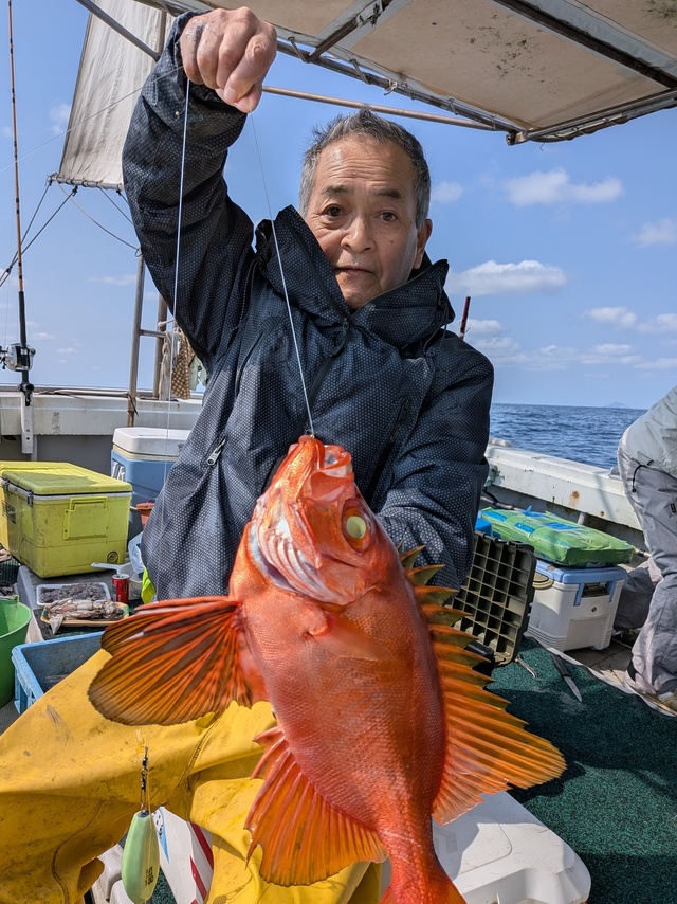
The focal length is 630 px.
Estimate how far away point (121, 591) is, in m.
2.417
